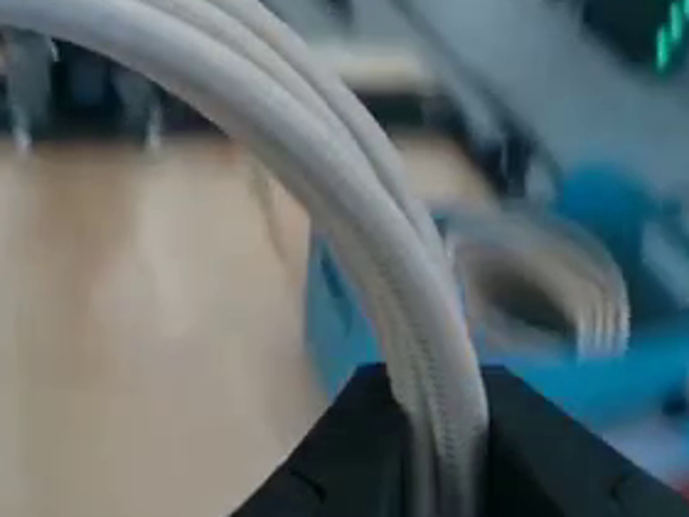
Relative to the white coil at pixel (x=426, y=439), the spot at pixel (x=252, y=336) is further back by 18.2 inches.
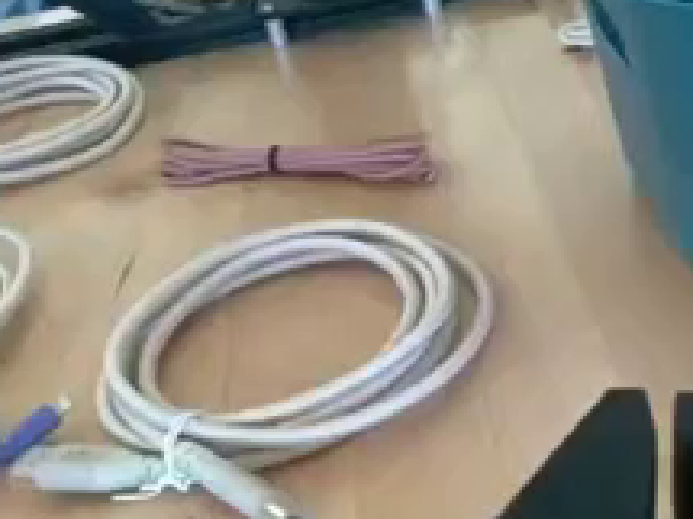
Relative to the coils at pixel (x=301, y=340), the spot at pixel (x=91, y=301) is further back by 2.7 inches.
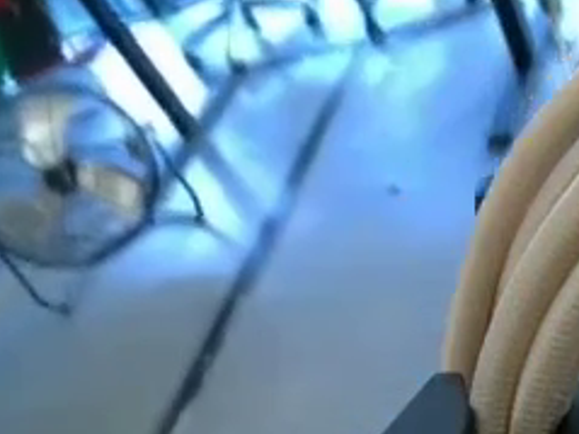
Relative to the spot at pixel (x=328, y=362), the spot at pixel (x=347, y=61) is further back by 47.2 inches.
